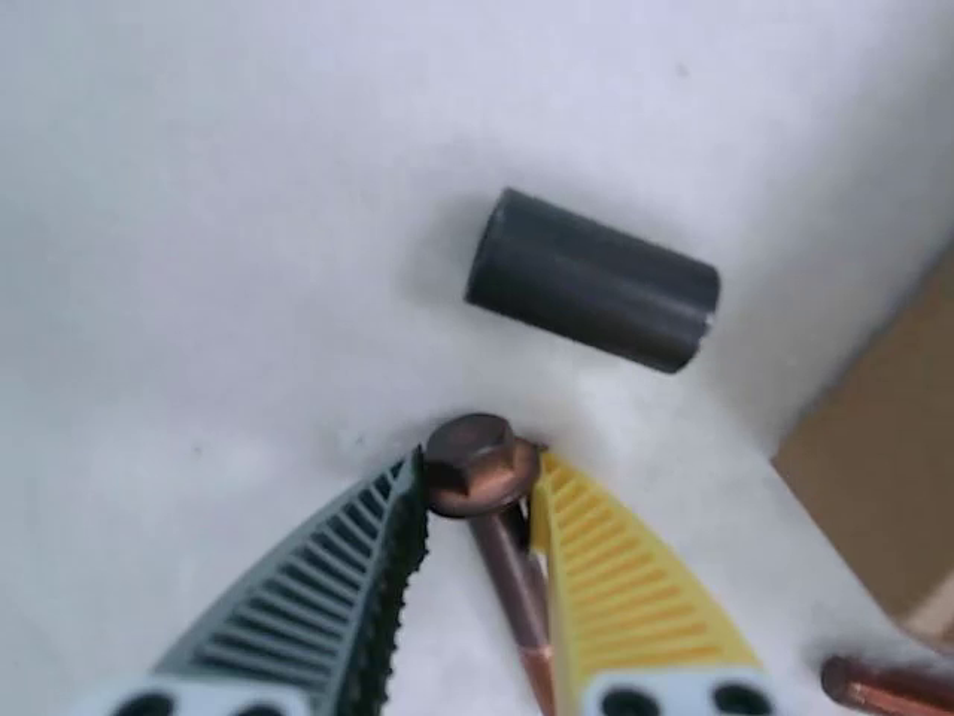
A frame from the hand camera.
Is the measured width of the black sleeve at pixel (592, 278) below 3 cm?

Yes.

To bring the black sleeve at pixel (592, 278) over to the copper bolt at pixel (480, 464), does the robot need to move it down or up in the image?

Down.

